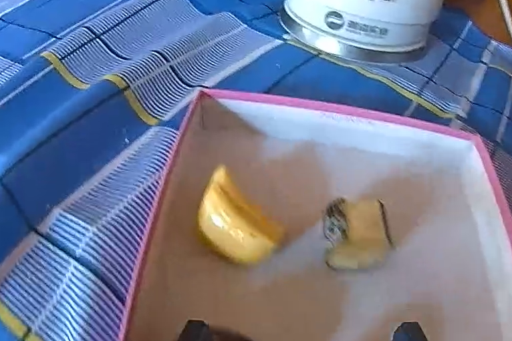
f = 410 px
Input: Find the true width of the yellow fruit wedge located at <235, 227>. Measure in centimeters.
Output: 2.8 centimeters or so.
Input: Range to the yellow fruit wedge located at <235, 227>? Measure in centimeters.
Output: 18.7 centimeters from the camera.
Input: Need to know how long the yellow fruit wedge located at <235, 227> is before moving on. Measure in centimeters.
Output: 4.2 centimeters, roughly.
